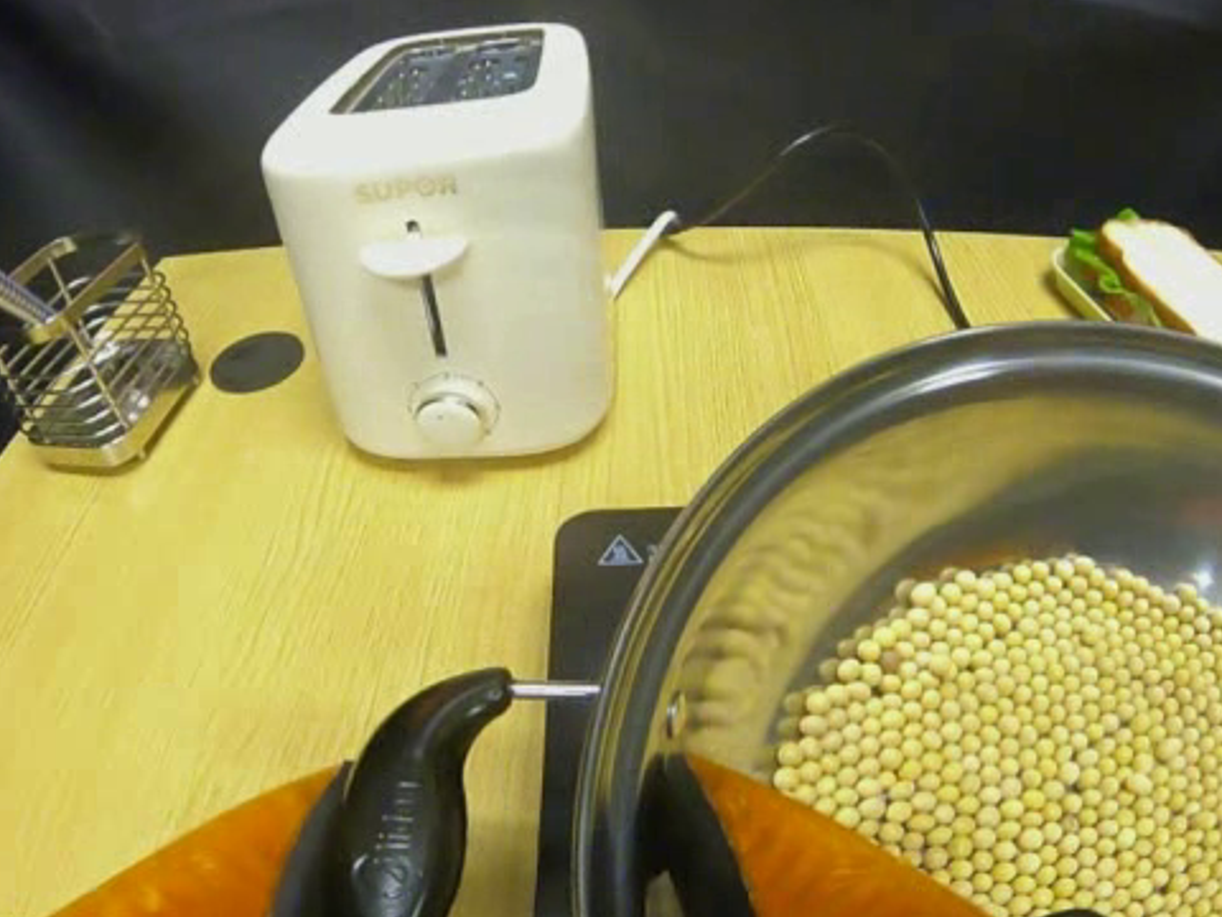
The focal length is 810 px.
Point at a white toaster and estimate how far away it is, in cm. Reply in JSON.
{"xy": [426, 164], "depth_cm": 24.0}
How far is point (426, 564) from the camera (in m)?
0.293
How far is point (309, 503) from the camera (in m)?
0.321
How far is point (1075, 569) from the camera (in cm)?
20.9
